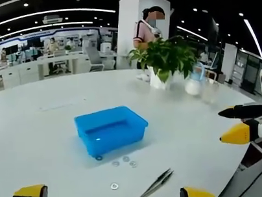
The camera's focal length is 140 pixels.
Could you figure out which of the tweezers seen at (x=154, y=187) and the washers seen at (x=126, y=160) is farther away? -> washers
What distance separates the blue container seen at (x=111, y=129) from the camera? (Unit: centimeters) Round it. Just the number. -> 40
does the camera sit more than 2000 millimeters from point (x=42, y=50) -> yes
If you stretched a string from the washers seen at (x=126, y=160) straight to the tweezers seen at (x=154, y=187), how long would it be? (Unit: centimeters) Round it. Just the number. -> 10
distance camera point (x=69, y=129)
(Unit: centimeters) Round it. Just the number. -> 38
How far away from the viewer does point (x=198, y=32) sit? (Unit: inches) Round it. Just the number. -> 170
